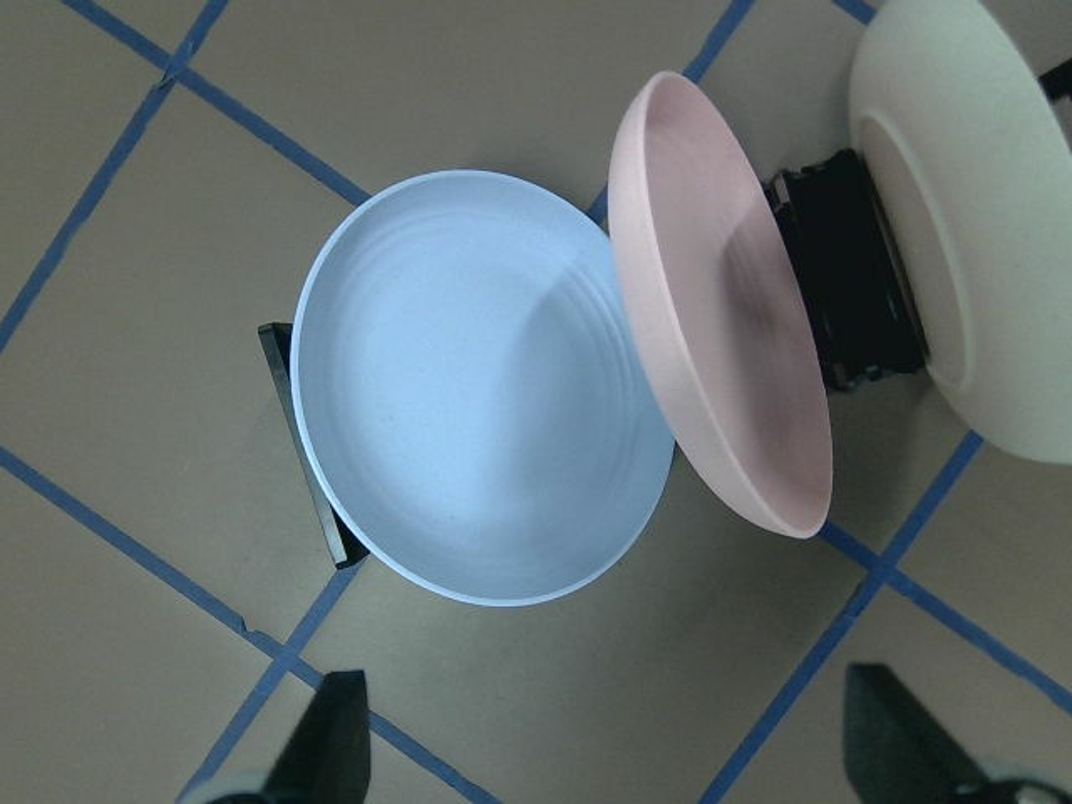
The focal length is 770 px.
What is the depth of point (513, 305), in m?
0.381
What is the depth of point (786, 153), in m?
0.397
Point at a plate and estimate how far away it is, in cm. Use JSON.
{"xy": [486, 436], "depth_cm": 38.3}
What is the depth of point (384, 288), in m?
0.369
